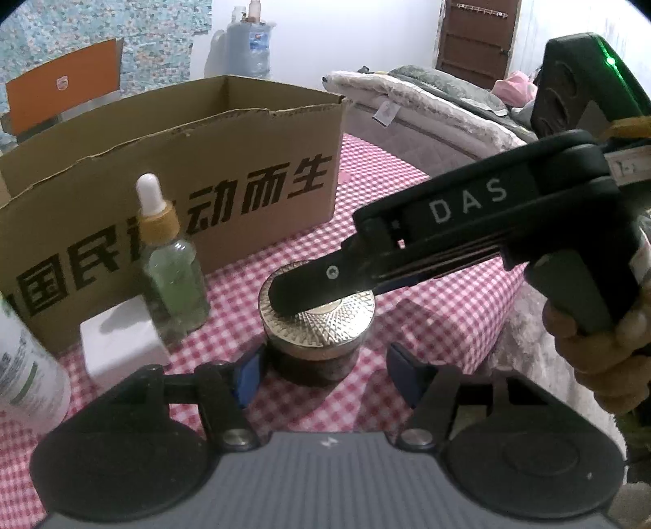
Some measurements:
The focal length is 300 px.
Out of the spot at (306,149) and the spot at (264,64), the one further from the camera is the spot at (264,64).
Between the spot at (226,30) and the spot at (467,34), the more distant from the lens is the spot at (467,34).
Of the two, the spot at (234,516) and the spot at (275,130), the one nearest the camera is the spot at (234,516).
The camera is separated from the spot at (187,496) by 3.9 cm.
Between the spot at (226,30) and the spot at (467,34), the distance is 219.0 cm.
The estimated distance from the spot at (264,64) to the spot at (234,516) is 193.3 cm.
